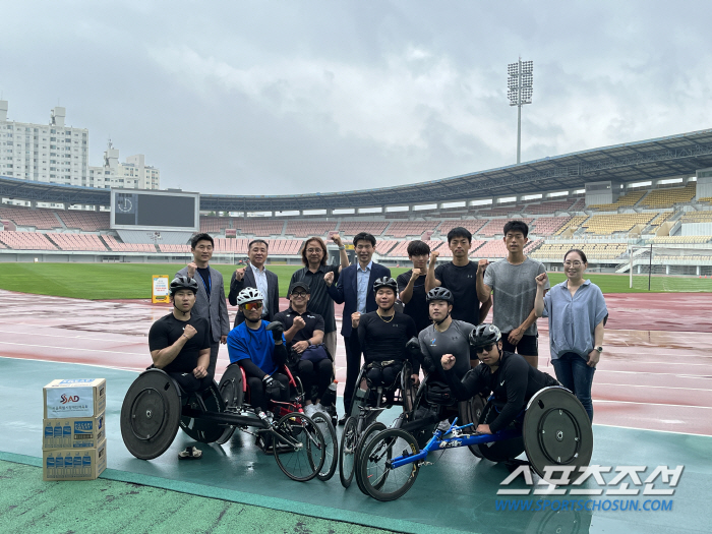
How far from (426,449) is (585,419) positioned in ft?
4.18

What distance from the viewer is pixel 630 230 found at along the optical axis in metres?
53.8

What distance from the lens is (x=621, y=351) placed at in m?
11.0

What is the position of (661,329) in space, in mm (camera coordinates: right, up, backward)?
(8835, -1793, -14766)

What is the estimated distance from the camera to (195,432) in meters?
4.94

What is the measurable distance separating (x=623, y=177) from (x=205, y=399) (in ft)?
210

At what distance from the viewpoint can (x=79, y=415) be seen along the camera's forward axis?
407 centimetres

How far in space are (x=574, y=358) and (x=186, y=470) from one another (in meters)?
3.58

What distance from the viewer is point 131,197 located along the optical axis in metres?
72.6

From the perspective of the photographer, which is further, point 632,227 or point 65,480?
point 632,227

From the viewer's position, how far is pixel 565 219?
62562mm

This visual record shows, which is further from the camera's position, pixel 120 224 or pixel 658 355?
pixel 120 224

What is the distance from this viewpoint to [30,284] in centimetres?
2775

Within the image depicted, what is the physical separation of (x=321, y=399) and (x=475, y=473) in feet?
5.33

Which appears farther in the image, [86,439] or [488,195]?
[488,195]

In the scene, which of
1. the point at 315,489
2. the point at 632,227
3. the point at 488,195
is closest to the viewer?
the point at 315,489

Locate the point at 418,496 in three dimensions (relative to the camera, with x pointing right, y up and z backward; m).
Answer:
(0.48, -1.75, -3.90)

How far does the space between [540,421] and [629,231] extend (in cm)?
5711

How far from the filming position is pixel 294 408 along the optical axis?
4582mm

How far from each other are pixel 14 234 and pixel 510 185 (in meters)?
65.8

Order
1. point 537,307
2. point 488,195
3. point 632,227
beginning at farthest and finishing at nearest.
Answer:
1. point 488,195
2. point 632,227
3. point 537,307

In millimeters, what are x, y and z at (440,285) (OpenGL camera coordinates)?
(864, -186, -5195)

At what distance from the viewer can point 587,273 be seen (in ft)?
163
